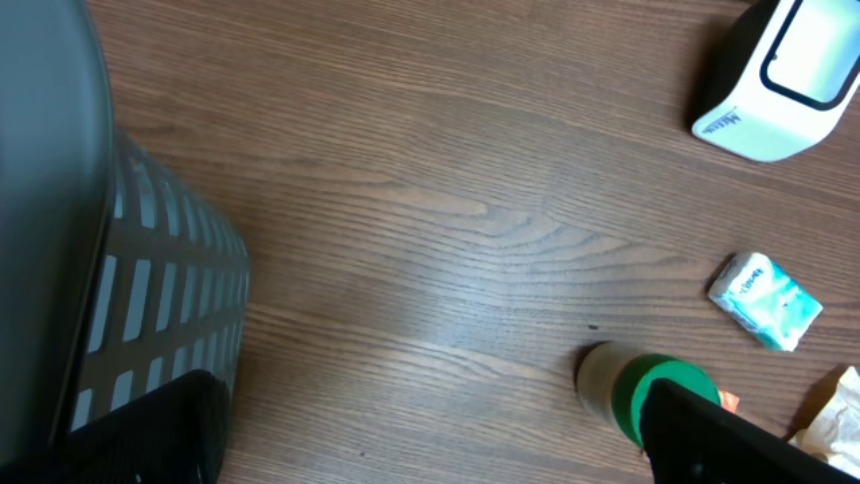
### Looking at the image, how far left or right of the fingertips is the grey slotted basket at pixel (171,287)?
left by 104 mm

### Which way is the pale green packet, left or right of the gripper jaws?
right

### Quick check: fingertips to the grey slotted basket, along the approach axis, how far?
77 mm

